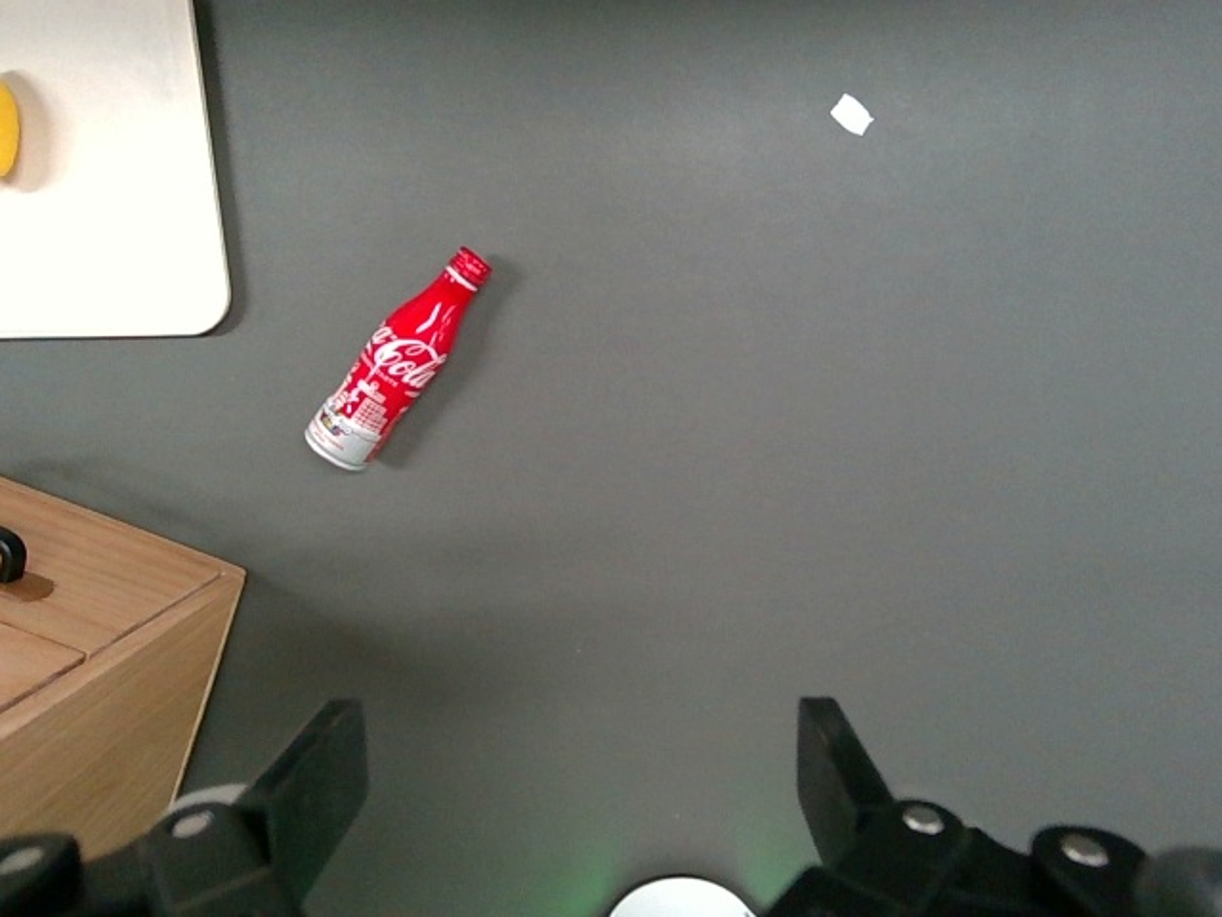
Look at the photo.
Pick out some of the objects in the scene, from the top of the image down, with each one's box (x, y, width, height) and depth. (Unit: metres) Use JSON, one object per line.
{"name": "white board", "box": [0, 0, 229, 338], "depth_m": 0.551}
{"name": "white paper piece", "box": [831, 94, 43, 42], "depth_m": 0.540}
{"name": "red coca-cola bottle", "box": [306, 248, 185, 222], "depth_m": 0.522}
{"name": "wooden box", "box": [0, 478, 244, 380], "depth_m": 0.475}

